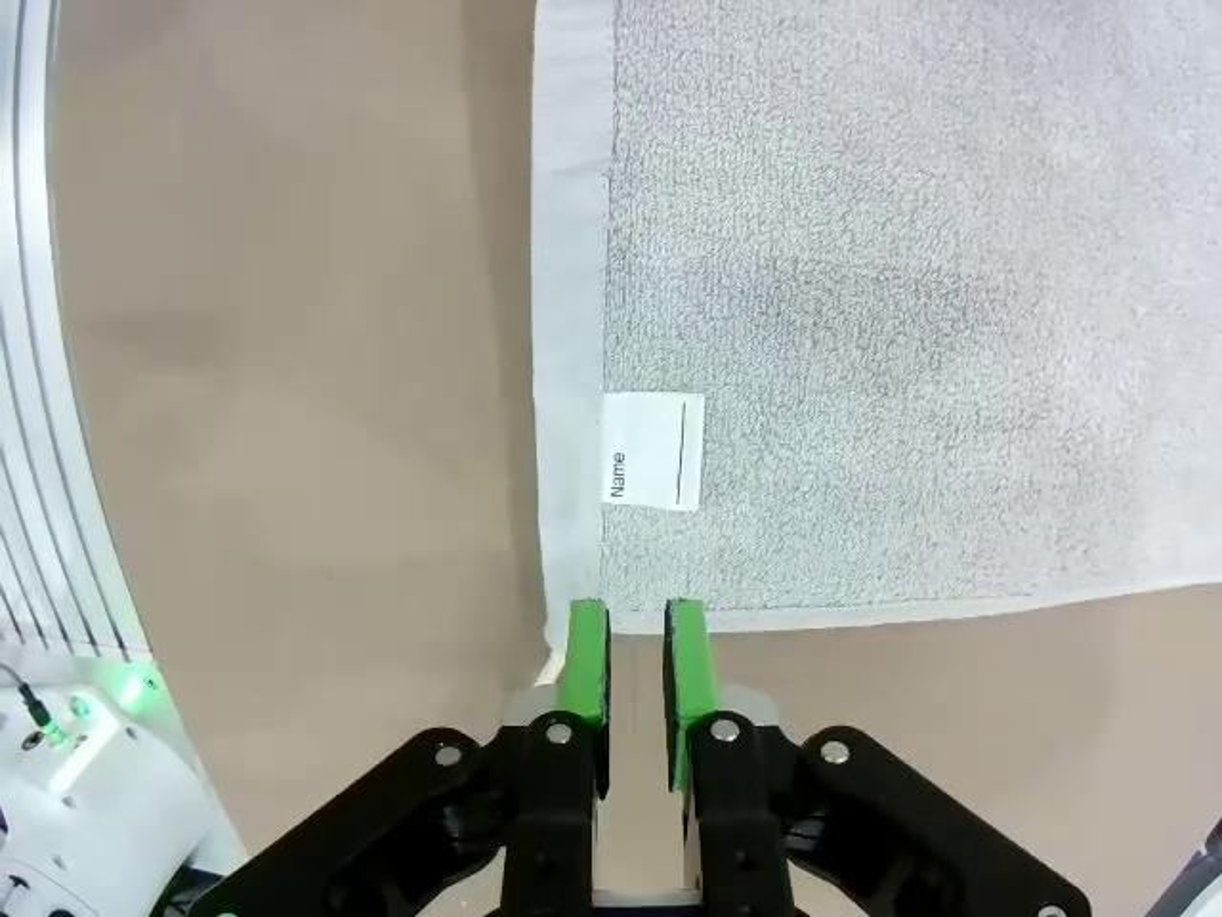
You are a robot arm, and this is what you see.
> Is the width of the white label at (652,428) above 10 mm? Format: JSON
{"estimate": true}
